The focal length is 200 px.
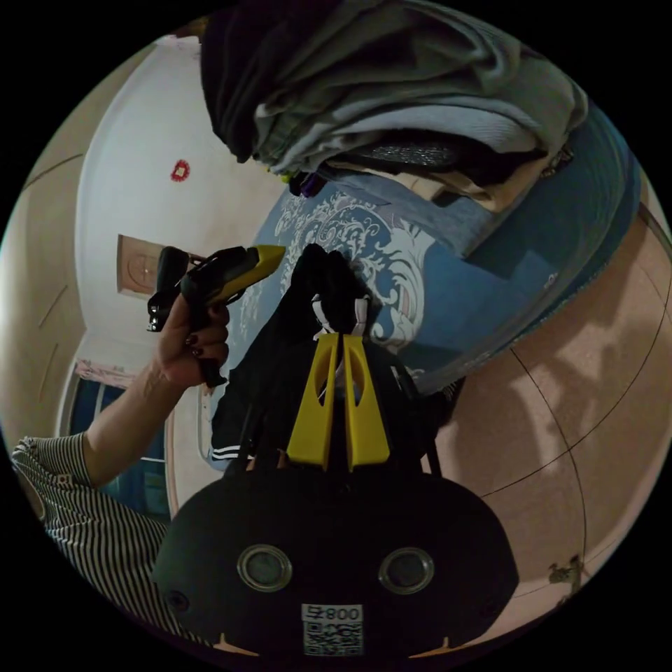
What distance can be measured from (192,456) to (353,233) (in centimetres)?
567.3

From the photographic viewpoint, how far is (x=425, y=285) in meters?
0.353

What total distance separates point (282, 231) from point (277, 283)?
432 millimetres

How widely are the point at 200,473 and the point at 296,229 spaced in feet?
18.100

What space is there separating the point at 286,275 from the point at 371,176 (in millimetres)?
616

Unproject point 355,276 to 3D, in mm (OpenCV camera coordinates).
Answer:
(56, -180, 512)

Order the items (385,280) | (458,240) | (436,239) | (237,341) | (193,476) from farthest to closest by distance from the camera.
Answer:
1. (193,476)
2. (237,341)
3. (385,280)
4. (436,239)
5. (458,240)

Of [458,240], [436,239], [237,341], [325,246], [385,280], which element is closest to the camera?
[458,240]

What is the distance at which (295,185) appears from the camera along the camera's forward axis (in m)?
0.765

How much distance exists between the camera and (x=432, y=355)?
362 mm

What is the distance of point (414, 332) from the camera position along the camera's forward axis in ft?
1.235

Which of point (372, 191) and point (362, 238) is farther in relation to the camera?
point (362, 238)

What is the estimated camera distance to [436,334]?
1.153 feet

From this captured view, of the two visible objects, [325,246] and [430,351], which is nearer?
[430,351]

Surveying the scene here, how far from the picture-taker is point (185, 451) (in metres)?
3.599

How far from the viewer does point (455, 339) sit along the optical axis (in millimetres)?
332

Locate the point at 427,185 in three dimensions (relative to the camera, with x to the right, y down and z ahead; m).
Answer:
(0.125, -0.212, 0.198)

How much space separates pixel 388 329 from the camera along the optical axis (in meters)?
0.411

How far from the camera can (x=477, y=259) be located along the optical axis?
10.91 inches

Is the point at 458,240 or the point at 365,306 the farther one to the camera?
the point at 365,306

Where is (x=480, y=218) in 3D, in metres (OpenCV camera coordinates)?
(0.193, -0.164, 0.186)

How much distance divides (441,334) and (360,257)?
0.991ft

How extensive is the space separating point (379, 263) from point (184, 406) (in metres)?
5.899
